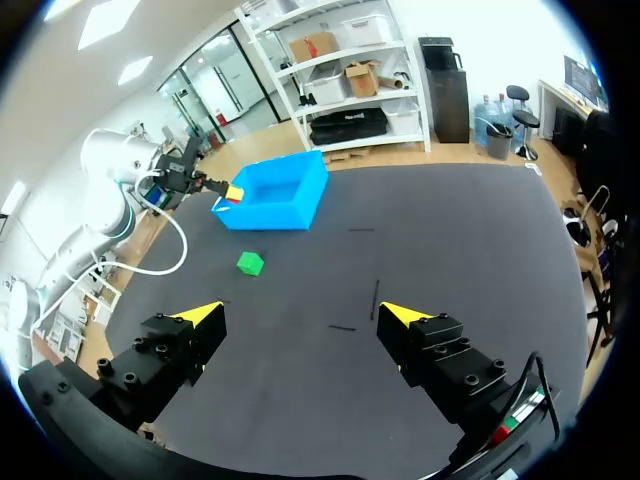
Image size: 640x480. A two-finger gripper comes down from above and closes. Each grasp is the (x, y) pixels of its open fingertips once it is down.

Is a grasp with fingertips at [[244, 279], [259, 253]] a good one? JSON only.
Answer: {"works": true}

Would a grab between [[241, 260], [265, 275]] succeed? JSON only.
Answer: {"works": true}

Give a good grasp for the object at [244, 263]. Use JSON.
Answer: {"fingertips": [[244, 279], [261, 253]]}

